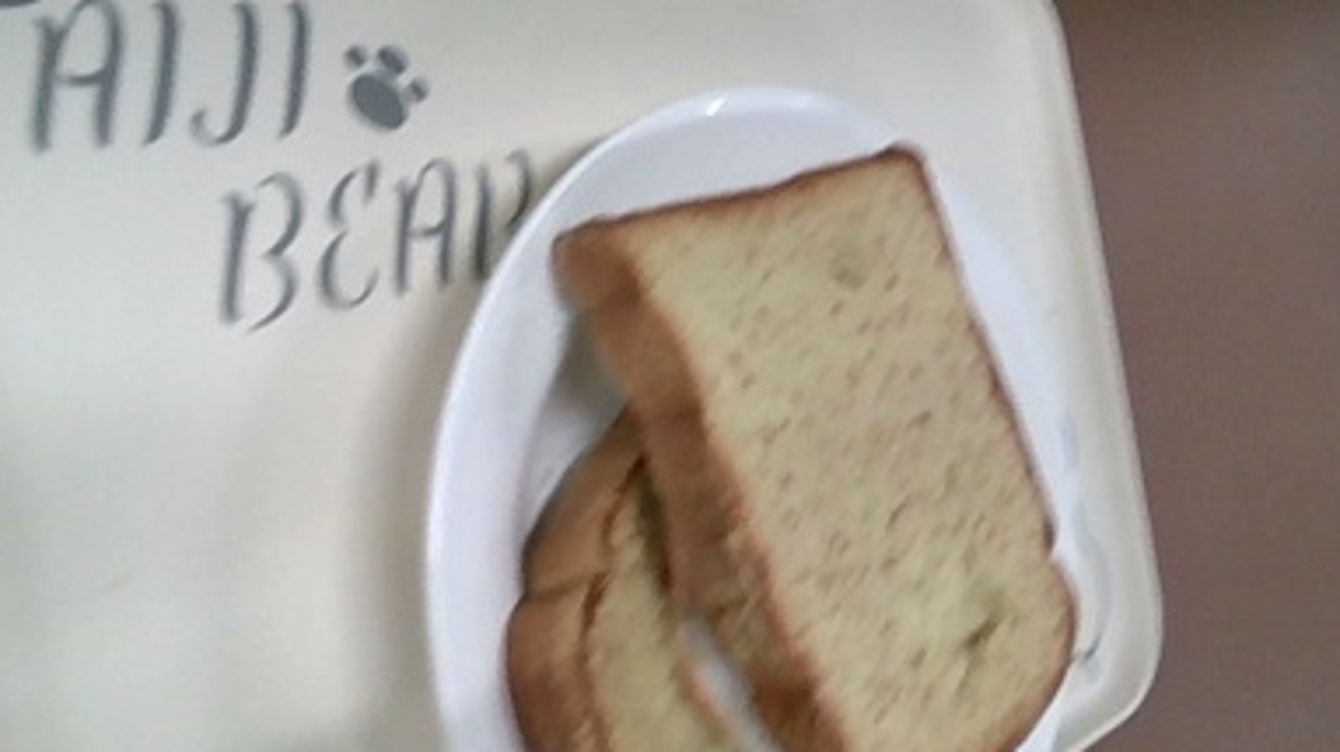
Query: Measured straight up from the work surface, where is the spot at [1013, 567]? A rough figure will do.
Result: About 3 inches.
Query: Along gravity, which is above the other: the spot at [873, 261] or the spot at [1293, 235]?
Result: The spot at [873, 261].
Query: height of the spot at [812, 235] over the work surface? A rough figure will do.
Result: About 2 inches.
